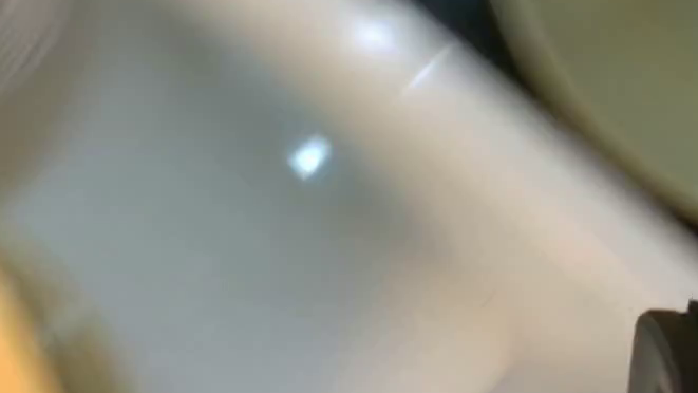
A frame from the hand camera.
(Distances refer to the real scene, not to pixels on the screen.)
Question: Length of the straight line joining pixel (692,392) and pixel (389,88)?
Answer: 5.9 in

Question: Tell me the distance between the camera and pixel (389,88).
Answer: 9.4 in

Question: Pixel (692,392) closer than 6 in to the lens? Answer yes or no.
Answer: Yes

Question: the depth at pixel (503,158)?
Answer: 9.2 in

